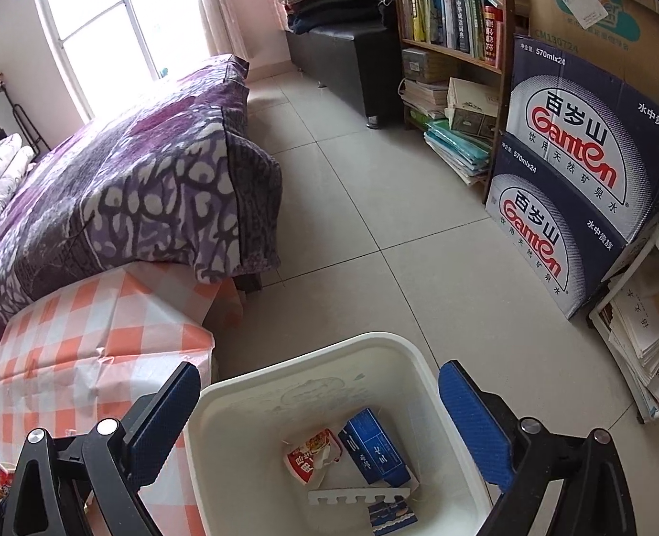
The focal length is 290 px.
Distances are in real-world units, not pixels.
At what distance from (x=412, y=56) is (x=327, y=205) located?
0.569 m

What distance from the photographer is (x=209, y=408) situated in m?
0.239

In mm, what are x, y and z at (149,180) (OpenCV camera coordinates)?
(-271, -138, 375)

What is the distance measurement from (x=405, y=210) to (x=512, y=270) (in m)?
0.308

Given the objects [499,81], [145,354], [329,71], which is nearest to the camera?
[145,354]

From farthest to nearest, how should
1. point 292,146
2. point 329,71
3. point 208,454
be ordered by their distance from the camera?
1. point 329,71
2. point 292,146
3. point 208,454

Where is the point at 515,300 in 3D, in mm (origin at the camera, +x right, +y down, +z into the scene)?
(392, 63, 530)

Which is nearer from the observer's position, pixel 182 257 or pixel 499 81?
pixel 182 257

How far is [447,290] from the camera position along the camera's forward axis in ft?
1.879

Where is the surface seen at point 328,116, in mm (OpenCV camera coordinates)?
(-1, -666, 1180)

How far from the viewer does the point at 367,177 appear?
84.6 cm

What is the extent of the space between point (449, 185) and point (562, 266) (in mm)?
414

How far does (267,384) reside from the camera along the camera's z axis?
25.0 cm

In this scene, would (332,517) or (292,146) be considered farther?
(292,146)

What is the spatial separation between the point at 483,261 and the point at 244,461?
1.981 ft

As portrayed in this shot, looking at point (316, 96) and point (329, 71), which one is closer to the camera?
point (329, 71)

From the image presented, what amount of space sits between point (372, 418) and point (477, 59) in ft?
2.577

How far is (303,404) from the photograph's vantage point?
0.318 m

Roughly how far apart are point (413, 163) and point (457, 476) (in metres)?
0.862

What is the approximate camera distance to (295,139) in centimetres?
108.1

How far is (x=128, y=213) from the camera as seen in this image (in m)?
0.379

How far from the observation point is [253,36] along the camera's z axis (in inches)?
64.72

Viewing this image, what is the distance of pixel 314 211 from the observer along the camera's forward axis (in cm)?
77.8
